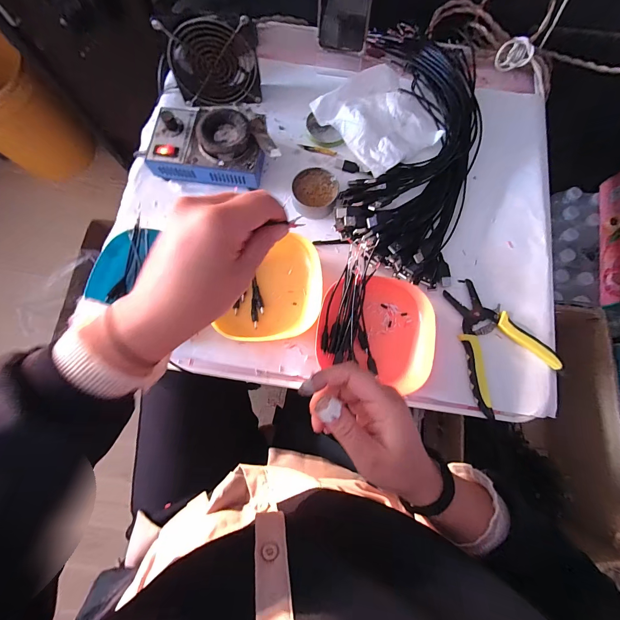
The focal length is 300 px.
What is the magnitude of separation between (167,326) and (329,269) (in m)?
0.254

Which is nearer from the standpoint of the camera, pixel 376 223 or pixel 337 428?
pixel 337 428

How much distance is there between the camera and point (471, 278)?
40.4 cm

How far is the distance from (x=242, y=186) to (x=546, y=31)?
0.511 meters

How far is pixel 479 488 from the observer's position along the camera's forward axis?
0.952 ft

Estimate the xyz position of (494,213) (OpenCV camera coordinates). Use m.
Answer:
(0.263, -0.137, 0.430)

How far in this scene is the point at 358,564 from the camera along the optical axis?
0.714ft

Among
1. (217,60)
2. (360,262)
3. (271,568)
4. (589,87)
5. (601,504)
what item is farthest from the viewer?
(589,87)

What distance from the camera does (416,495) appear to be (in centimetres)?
24.6

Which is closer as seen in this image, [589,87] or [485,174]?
[485,174]

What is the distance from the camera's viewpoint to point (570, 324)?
61.4 cm

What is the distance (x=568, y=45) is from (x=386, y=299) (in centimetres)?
57.5

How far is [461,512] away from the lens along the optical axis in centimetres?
27.7

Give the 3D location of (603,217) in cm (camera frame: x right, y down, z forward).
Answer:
(69.2, -21.8, 71.2)

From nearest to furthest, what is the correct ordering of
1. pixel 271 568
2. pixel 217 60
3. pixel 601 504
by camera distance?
pixel 271 568 → pixel 217 60 → pixel 601 504

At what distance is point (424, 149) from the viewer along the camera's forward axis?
44.4cm

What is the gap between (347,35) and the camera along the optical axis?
470 mm

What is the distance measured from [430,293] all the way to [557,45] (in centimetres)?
53.6

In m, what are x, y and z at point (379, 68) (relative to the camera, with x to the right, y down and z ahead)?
(0.101, -0.350, 0.437)

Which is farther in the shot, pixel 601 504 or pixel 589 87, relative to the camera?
pixel 589 87

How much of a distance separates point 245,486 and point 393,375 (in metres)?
0.209

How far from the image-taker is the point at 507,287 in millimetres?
407

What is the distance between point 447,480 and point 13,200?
5.337 ft
